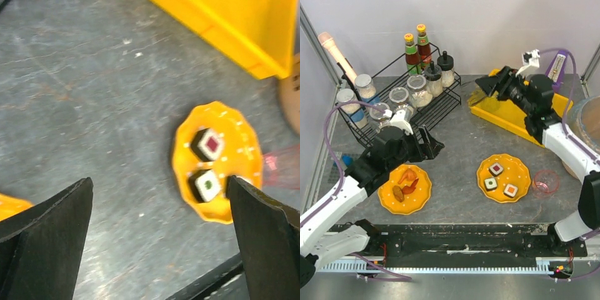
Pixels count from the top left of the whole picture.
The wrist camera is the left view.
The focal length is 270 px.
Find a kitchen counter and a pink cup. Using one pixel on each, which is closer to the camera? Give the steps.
Kitchen counter: pixel (83, 106), depth: about 34.4 cm
Pink cup: pixel (296, 165), depth: about 58.3 cm
Compare the depths: 34.4 < 58.3
Answer: kitchen counter
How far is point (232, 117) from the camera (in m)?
0.47
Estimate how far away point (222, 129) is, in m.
0.47
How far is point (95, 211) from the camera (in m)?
0.34
